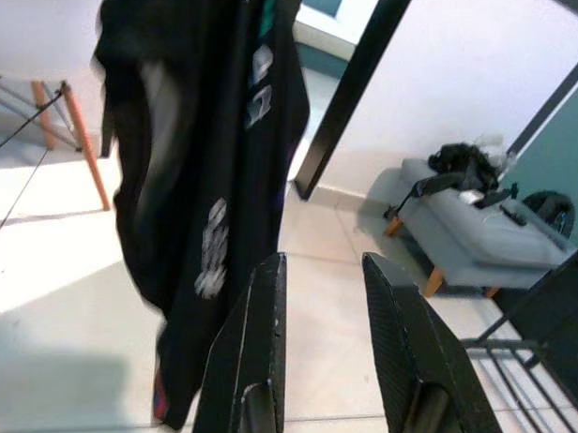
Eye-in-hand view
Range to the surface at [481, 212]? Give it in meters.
1.194 m, roughly.
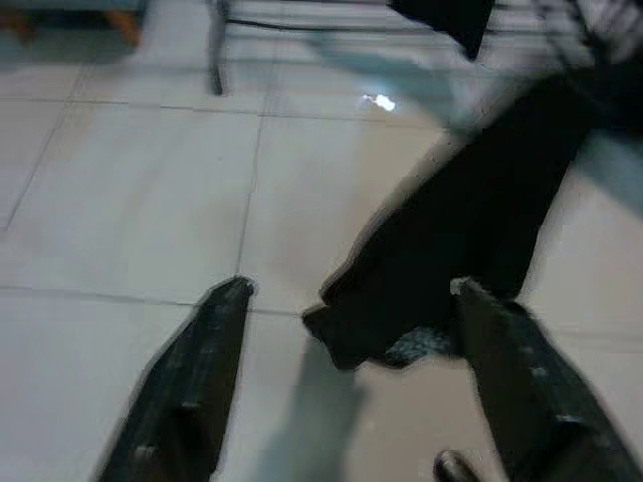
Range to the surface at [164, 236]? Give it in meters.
0.890 m, roughly.
